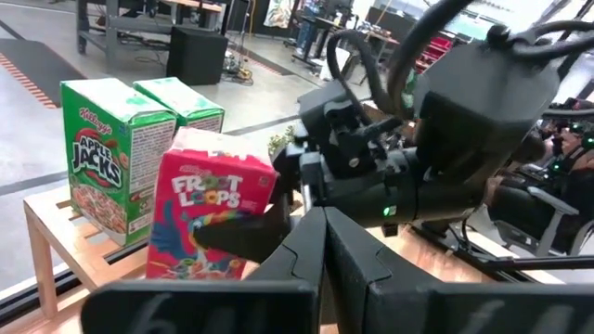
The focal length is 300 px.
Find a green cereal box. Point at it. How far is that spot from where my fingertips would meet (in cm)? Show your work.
Where the fingertips would meet: at (326, 222), depth ≈ 11.0 cm
Green cereal box: at (118, 124), depth ≈ 20.2 cm
Forward = object depth - fingertip depth = 20.2 - 11.0 = 9.2 cm
Right of the fingertips ≈ -13.3 cm
Down from the fingertips ≈ -5.0 cm
Distance = sqrt(forward^2 + right^2 + down^2) = sqrt(9.2^2 + (-13.3)^2 + (-5.0)^2) = 16.9 cm
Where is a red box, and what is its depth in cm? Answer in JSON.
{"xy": [217, 174], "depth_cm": 18.2}
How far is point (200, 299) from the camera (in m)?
0.035
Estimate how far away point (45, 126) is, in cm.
193.5
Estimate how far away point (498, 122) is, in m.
0.145
